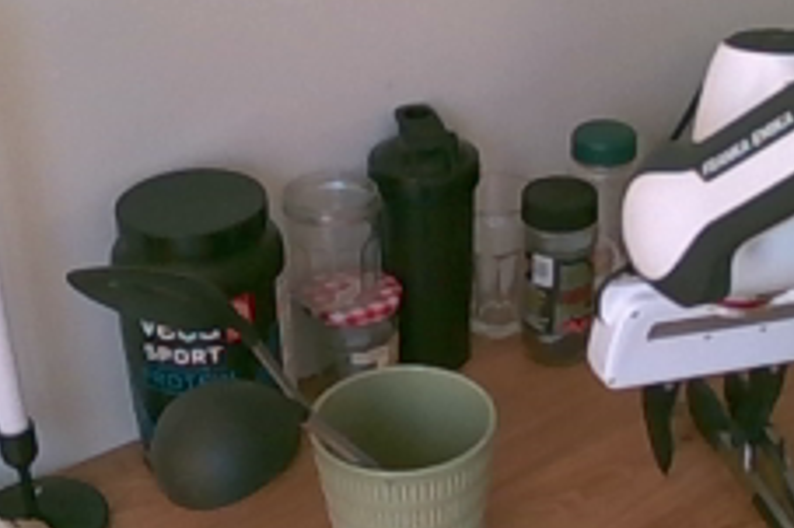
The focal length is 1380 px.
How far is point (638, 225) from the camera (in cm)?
81.4
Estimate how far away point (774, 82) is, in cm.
85.5
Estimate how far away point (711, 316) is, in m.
0.974
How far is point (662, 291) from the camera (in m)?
0.818
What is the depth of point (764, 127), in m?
0.712
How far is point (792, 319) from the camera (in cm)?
99.5
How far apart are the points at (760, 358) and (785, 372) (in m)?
0.037
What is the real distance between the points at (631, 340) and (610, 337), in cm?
1.5
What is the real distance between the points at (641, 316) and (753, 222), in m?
0.227
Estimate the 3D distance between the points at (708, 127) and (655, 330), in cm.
15.2
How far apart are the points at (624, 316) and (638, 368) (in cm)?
4.9
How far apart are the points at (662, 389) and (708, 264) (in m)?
0.241
